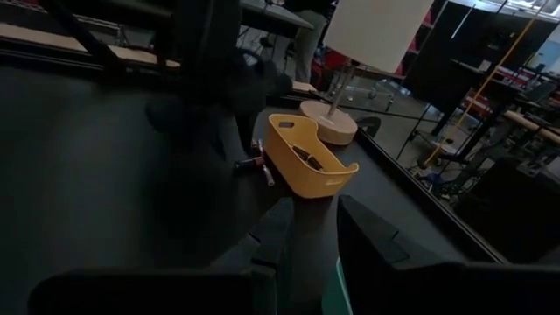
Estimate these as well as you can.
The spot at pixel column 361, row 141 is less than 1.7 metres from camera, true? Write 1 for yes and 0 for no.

1

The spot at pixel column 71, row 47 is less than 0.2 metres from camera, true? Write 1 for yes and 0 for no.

0

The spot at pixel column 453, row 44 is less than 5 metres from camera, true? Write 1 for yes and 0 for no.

1

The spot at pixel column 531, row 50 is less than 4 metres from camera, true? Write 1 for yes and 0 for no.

1

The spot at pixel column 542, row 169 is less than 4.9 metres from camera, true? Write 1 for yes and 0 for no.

1

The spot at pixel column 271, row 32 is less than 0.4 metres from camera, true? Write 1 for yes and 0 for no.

0

